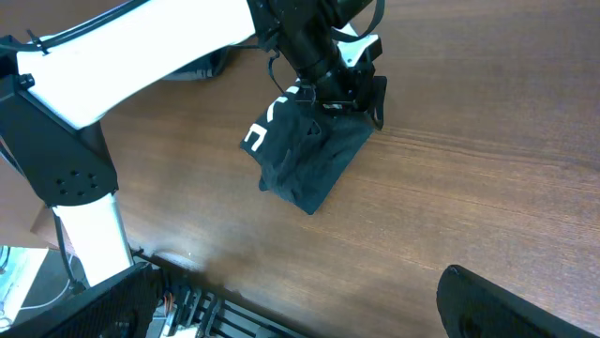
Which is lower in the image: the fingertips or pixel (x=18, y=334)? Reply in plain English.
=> Pixel (x=18, y=334) is lower in the image.
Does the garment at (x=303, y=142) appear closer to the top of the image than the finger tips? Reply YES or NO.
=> YES.
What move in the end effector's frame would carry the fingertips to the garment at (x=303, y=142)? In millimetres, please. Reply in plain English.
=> It's 7 millimetres right, 103 millimetres down and 415 millimetres forward.
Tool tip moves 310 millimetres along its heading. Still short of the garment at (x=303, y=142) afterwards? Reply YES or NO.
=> YES
